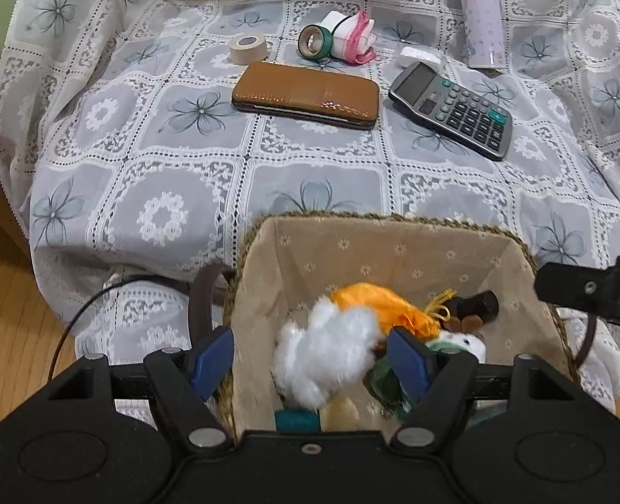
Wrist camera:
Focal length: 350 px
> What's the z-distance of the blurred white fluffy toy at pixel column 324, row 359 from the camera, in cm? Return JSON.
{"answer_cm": 20}
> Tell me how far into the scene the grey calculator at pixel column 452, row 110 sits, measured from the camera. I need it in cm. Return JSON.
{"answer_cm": 36}
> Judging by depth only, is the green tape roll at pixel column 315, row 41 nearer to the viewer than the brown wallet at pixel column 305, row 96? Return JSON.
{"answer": false}
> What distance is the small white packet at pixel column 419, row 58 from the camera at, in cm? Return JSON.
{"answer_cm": 41}
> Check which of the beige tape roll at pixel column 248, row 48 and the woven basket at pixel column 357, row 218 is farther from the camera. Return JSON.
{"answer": "beige tape roll"}
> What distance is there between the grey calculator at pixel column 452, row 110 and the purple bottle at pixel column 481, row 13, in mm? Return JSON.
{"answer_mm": 221}
